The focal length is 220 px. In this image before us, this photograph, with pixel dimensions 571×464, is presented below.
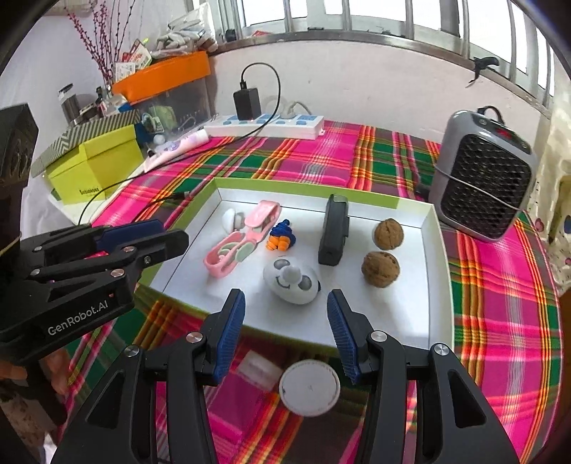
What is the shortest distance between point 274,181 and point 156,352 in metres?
0.186

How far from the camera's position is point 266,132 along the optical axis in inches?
15.04

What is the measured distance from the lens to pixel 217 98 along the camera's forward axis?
0.535 m

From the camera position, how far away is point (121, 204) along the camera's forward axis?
30.0 centimetres

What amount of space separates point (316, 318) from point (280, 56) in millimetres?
555

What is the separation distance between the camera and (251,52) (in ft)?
1.318

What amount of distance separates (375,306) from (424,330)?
0.048 meters

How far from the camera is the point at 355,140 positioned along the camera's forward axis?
0.356 metres

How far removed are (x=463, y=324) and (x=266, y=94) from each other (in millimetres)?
611

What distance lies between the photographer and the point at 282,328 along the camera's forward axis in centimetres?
15.6

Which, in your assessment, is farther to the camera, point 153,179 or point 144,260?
point 153,179

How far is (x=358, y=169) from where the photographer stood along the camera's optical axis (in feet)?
0.939

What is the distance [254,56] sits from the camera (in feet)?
1.343

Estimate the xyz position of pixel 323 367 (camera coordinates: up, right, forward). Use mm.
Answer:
(-73, 22, 108)

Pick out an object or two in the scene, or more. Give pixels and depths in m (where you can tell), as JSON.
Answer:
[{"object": "shallow white tray", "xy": [430, 228], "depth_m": 0.177}, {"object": "white disc", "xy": [309, 387], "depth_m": 0.101}, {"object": "black case", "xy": [333, 232], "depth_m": 0.178}, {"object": "plaid cloth", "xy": [500, 321]}, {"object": "small clear packet", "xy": [258, 369]}]

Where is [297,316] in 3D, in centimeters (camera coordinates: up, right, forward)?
(-5.9, 1.0, 16.1)

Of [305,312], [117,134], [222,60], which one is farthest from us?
[222,60]

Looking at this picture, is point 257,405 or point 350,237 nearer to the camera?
point 257,405
